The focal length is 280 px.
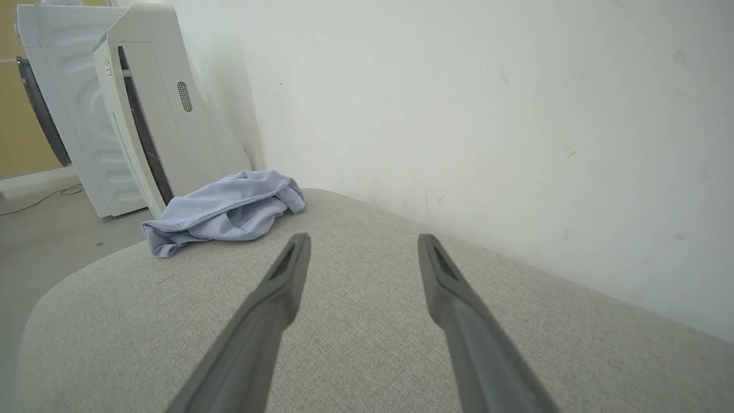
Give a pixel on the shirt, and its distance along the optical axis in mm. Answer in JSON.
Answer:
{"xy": [223, 210], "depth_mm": 414}

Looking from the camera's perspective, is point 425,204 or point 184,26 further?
point 184,26

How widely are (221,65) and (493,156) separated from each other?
108.6 centimetres

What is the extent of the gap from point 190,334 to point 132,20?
2.891 ft

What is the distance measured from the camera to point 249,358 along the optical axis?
2.50 inches

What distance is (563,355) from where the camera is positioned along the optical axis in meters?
0.235

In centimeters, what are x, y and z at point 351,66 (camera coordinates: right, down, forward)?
(-3.1, -31.8, 64.3)

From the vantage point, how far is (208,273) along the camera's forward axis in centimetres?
34.8

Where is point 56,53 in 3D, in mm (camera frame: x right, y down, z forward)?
(-1266, -628, 1081)

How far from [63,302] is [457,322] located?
47.3cm

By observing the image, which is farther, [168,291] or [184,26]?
[184,26]

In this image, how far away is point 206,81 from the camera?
1.248 metres

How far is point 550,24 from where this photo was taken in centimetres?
37.1

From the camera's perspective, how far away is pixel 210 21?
40.81 inches

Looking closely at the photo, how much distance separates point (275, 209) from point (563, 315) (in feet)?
1.305

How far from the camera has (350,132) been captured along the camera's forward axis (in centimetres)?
71.8

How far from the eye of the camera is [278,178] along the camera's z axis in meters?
0.484

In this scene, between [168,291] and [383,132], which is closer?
[168,291]
